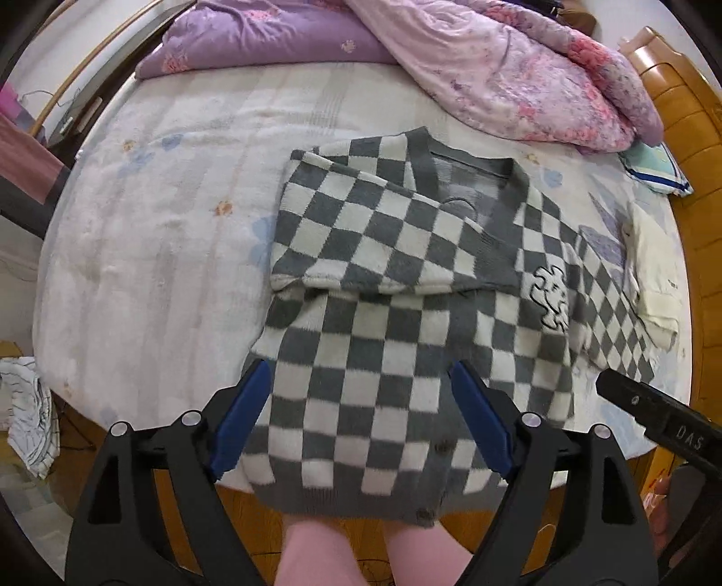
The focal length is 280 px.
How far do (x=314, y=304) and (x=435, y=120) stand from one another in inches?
16.84

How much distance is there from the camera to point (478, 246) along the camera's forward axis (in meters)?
0.394

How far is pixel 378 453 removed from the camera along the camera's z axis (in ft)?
1.039

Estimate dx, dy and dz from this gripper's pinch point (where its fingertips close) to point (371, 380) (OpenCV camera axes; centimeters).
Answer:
(1.1, 7.7, 20.6)

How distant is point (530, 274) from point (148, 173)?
715 mm

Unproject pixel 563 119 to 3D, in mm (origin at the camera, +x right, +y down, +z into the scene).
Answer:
(434, -372, 400)

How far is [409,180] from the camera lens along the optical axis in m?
0.406

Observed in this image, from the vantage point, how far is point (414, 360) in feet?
1.141

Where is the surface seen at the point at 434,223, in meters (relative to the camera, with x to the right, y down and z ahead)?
(0.104, -0.098, 0.389)

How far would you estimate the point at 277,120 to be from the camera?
1.452ft

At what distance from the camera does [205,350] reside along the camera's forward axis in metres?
0.354

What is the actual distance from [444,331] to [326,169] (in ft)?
0.957

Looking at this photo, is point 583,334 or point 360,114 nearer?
point 583,334

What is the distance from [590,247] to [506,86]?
378 millimetres

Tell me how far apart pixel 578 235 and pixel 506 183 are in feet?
0.584

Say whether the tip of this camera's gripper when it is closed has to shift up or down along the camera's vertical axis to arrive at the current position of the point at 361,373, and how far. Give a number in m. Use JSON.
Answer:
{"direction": "down", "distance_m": 0.068}

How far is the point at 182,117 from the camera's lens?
427 millimetres

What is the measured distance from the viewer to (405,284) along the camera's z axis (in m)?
0.356

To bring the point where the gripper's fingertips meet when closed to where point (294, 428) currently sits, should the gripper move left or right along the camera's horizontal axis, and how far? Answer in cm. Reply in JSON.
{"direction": "left", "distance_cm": 8.5}

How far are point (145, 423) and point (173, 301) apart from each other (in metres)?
0.218

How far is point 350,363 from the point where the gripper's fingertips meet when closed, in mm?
216

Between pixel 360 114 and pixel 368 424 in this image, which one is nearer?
pixel 368 424

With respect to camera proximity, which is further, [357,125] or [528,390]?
[357,125]

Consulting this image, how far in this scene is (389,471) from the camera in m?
0.312

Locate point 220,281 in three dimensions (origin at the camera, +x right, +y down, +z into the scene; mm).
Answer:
(-210, -14, 376)
